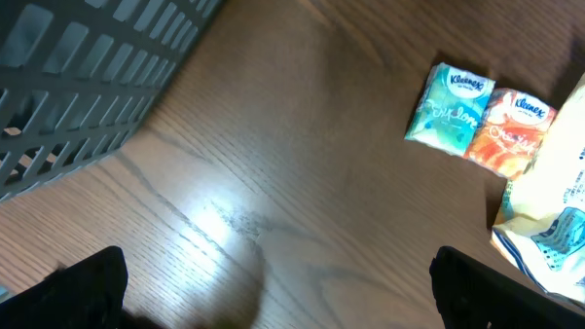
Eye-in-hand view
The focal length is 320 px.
end effector advance needed to reach the teal packet at (458, 91) = 21 cm
the teal packet at (458, 91) sideways distance from gripper = 16 cm to the right
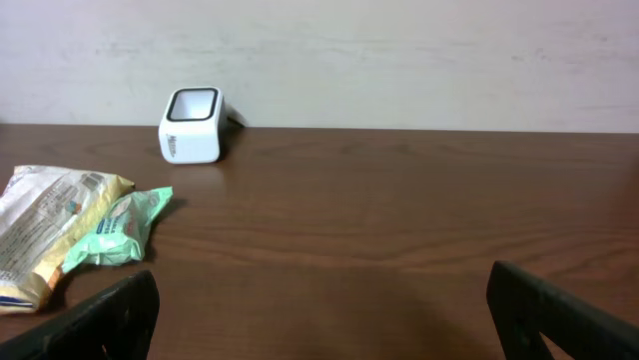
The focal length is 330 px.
end effector advance needed to reach the yellow snack bag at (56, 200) = 22 cm
the white barcode scanner sideways distance from gripper = 18 cm to the left
